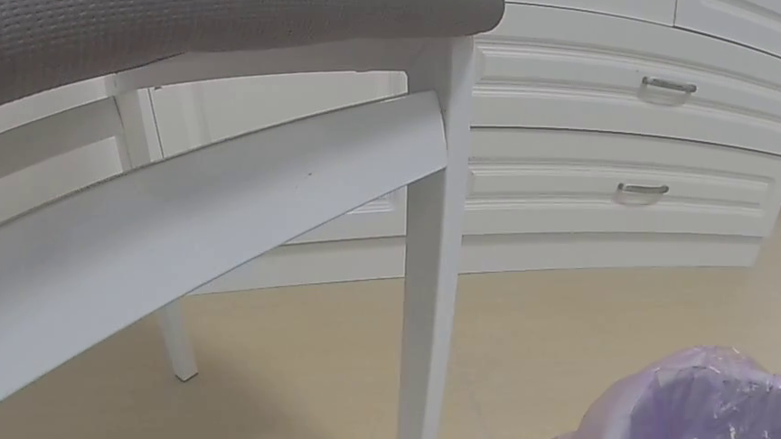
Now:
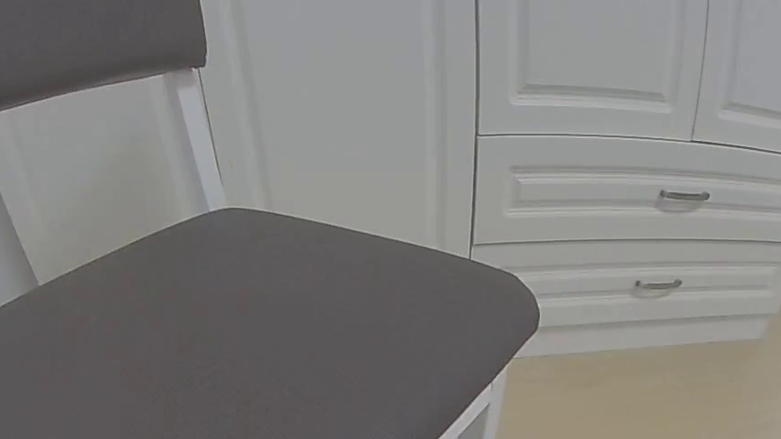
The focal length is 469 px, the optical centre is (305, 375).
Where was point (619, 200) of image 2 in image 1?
[598, 86]
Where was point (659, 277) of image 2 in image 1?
[643, 182]
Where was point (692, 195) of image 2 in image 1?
[678, 86]
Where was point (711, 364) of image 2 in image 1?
[702, 287]
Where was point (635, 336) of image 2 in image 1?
[617, 253]
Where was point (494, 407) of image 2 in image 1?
[455, 194]
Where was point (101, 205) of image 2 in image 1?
hidden
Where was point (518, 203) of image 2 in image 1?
[483, 81]
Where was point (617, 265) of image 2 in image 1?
[597, 163]
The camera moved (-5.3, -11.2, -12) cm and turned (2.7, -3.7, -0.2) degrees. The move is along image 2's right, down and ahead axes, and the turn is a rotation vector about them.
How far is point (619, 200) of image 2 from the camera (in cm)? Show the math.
Same point in image 1: (598, 86)
Lens distortion: too large to triangulate
Depth: about 67.3 cm
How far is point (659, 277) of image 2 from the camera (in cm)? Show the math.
Same point in image 1: (643, 182)
Lens distortion: too large to triangulate
Depth: about 76.3 cm
